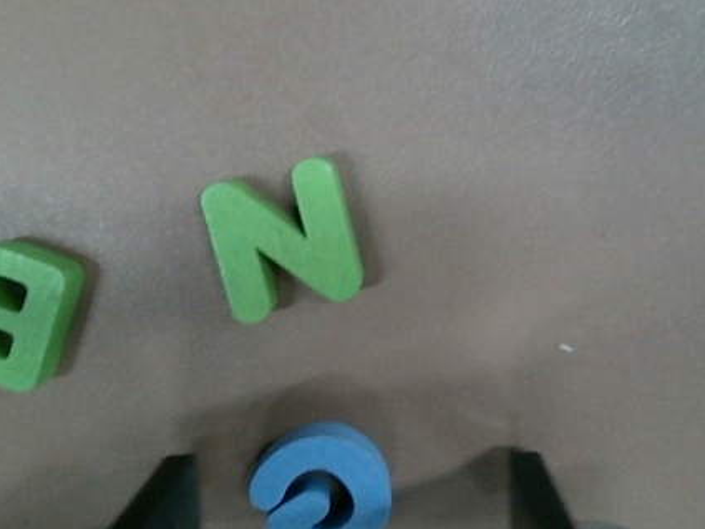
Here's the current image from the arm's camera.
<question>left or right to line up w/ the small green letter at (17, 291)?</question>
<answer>left</answer>
